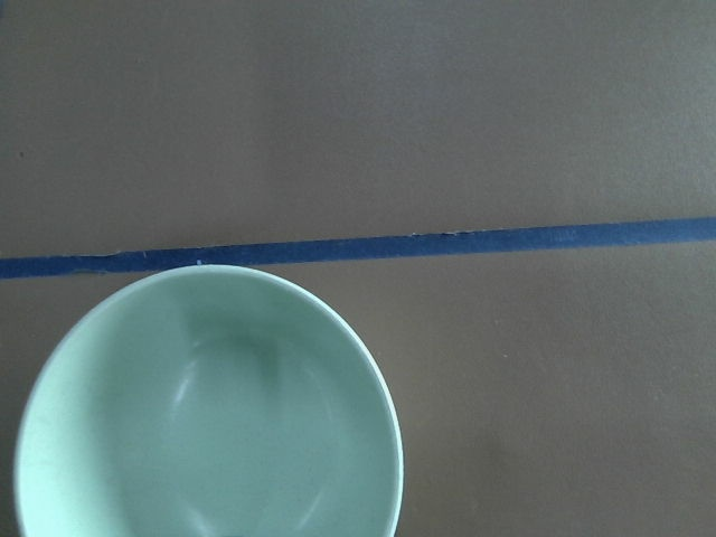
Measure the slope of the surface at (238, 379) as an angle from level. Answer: ~10 degrees
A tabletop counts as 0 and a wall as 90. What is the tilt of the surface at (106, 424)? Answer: ~53 degrees
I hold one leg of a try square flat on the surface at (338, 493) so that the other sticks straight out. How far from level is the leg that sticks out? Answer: ~38 degrees
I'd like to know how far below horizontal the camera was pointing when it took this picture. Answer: ~82 degrees
